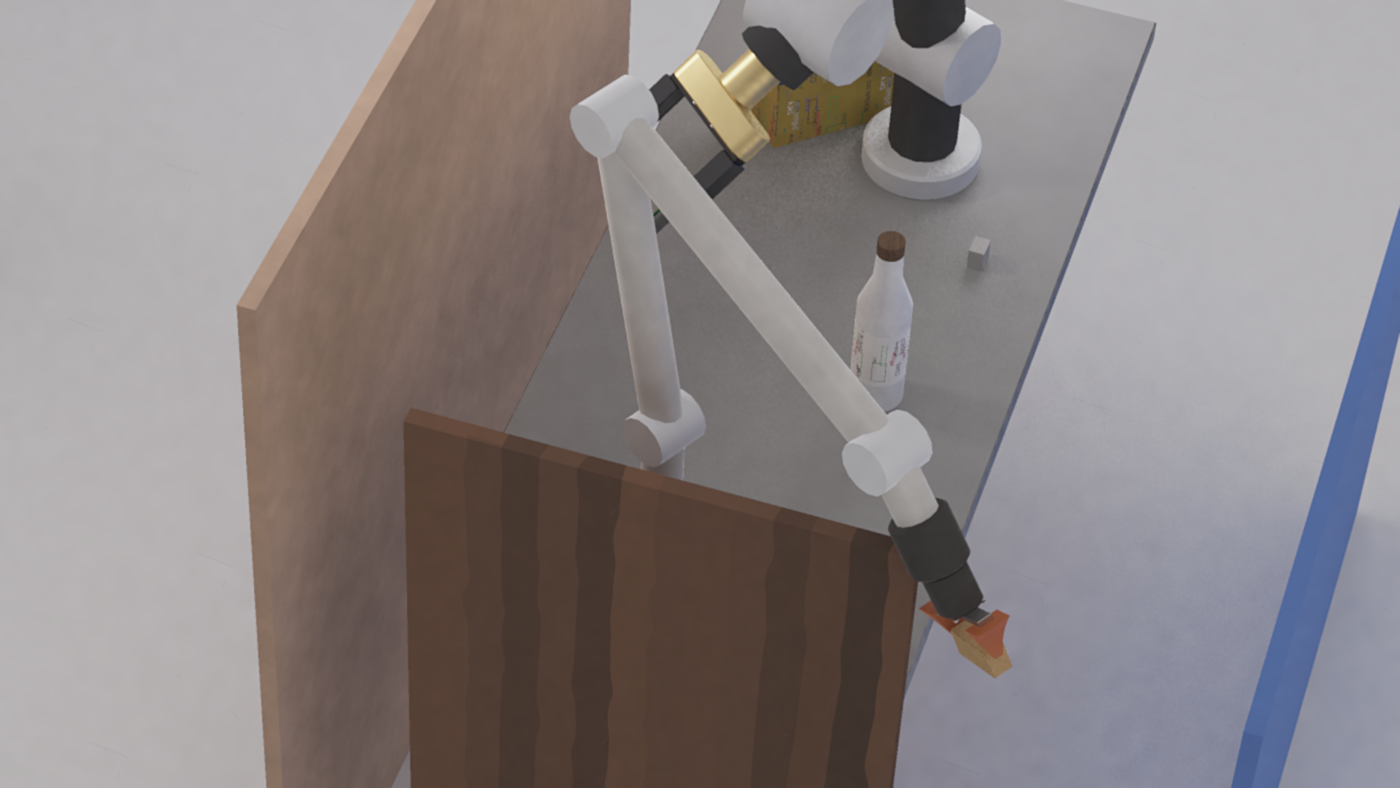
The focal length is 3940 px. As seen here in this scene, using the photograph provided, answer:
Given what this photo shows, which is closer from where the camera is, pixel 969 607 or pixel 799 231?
pixel 969 607

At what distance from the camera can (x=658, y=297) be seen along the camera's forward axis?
12.860ft

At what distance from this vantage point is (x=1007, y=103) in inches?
183.73

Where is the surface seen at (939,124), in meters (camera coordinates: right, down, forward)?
(0.273, -0.307, 4.498)

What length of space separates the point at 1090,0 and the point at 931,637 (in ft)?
4.292

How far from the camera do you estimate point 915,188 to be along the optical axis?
452.9cm

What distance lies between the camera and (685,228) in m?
3.770

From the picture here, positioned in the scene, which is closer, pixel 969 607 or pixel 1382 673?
pixel 969 607

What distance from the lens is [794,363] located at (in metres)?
3.739

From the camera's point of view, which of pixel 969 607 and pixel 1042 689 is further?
pixel 1042 689

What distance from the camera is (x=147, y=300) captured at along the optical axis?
5.446 meters

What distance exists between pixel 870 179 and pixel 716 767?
80.0 centimetres

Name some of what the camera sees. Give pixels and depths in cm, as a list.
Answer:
- block [978, 254]: 444.9 cm

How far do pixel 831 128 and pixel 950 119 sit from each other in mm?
172

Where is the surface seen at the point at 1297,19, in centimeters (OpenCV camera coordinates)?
(90.3, -56.6, 596.2)

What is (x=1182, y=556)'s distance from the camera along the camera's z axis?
5.194m

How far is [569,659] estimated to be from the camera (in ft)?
13.356

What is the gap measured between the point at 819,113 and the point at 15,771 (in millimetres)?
1294
